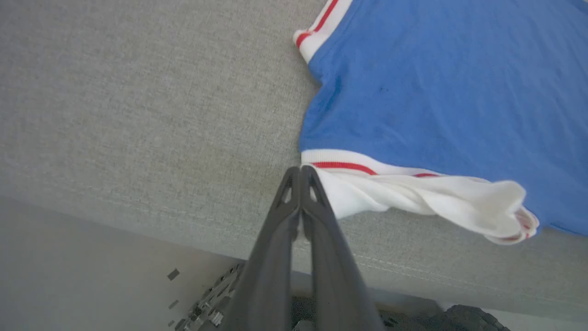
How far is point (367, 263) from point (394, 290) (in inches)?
1.62

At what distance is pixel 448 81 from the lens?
7.18 inches

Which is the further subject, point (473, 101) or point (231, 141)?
point (473, 101)

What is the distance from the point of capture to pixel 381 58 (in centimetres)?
17.5

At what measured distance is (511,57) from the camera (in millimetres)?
191

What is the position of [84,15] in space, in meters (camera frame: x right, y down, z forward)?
(-0.140, -0.096, 0.143)

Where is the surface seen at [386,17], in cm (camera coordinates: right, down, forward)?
(7.3, -10.9, 17.1)

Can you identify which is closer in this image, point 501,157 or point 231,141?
point 231,141

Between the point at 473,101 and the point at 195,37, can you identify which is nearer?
the point at 195,37

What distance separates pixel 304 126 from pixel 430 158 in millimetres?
103

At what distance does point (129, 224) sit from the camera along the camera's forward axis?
0.500ft

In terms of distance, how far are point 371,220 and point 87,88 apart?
0.22 m

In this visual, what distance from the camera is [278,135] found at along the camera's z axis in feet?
0.53

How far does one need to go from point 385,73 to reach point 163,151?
0.17m

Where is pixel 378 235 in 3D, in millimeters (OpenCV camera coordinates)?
(69, 63, 179)

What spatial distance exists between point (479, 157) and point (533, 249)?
0.12 meters

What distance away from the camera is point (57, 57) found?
0.455ft

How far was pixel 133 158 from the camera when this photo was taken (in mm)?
152

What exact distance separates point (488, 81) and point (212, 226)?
0.846 feet

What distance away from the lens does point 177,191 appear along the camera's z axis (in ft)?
0.51

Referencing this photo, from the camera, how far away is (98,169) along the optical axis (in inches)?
5.86
